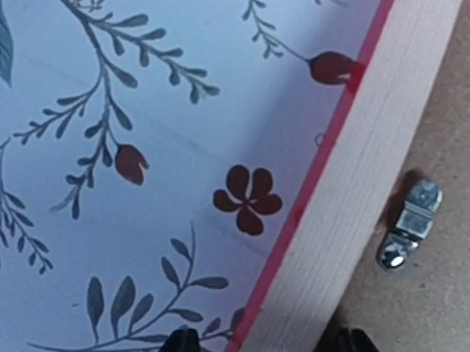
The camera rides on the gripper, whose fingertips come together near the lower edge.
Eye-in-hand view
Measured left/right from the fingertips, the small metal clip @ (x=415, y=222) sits 3.6 centimetres right.
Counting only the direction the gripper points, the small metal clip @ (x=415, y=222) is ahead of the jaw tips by 2.1 centimetres.
